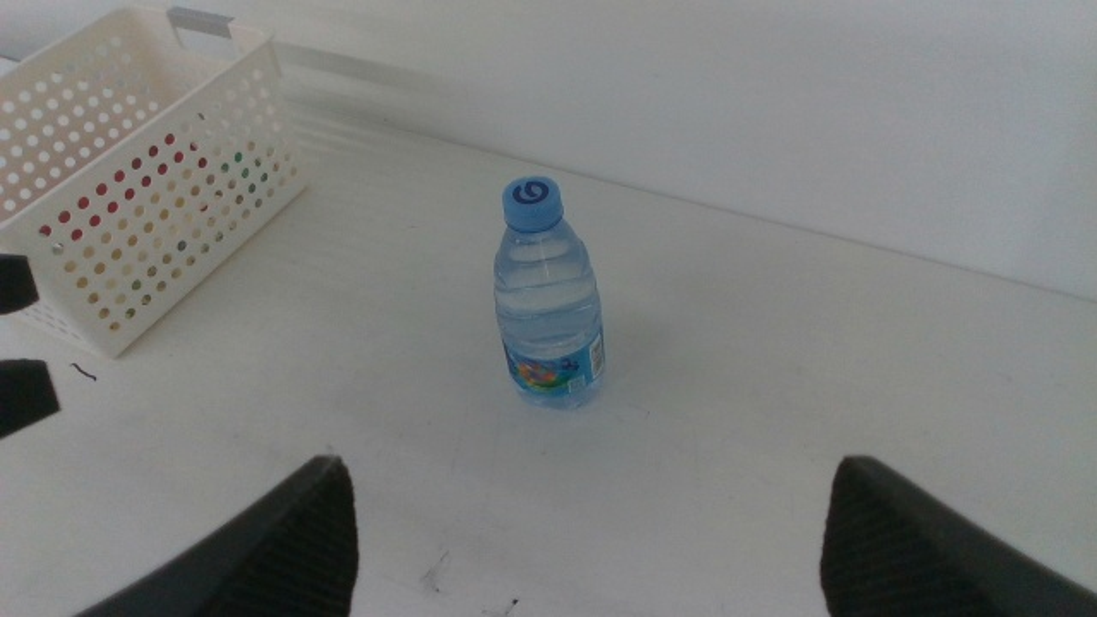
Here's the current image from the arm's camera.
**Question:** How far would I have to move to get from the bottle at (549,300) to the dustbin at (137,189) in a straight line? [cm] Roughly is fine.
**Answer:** 31 centimeters

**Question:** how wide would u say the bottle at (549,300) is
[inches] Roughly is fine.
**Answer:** 2 inches

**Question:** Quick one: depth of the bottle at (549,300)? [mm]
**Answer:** 434 millimeters

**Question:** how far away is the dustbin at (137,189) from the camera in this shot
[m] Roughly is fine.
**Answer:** 0.54 meters

